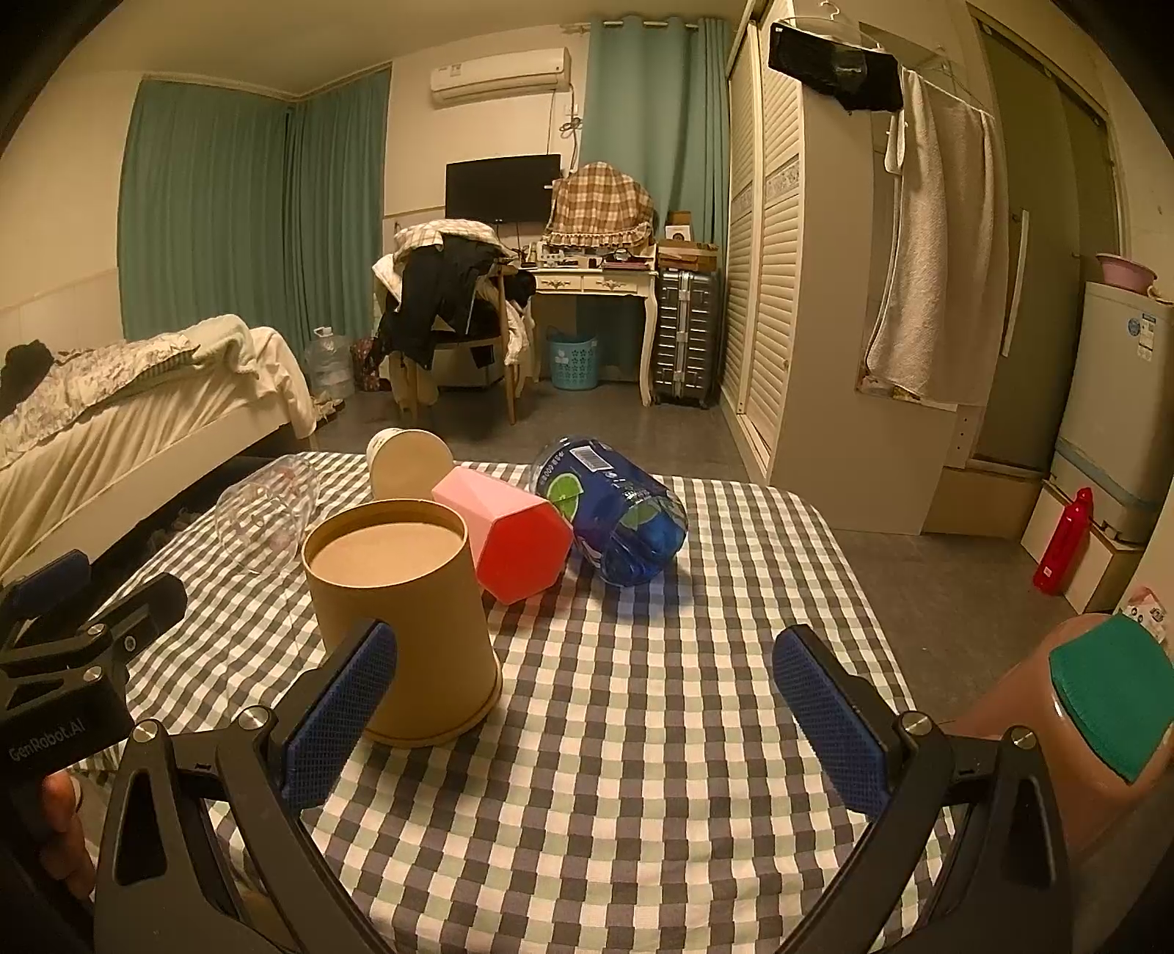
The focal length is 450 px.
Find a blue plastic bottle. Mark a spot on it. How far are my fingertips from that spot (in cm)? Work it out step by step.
Where the fingertips would meet: at (590, 616), depth ~ 12.9 cm
Blue plastic bottle: at (629, 525), depth ~ 25.5 cm
Ahead = object depth - fingertip depth = 25.5 - 12.9 = 12.6 cm
Right of the fingertips ~ 2.3 cm
Down from the fingertips ~ -1.8 cm
Total distance = sqrt(ahead**2 + right**2 + down**2) = sqrt(12.6**2 + 2.3**2 + (-1.8)**2) = 12.9 cm
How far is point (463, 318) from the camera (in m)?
1.457
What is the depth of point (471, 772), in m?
0.162
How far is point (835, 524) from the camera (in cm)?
124.4
